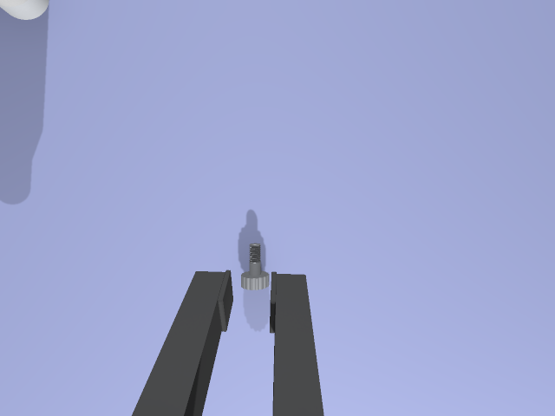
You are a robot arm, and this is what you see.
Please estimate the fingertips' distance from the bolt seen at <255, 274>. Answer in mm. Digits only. 128
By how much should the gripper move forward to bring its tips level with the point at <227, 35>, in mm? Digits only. 232
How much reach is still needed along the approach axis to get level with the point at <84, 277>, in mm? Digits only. 93
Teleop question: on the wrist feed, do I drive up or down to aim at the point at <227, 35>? up
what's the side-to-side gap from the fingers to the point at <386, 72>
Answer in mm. 134 to the right
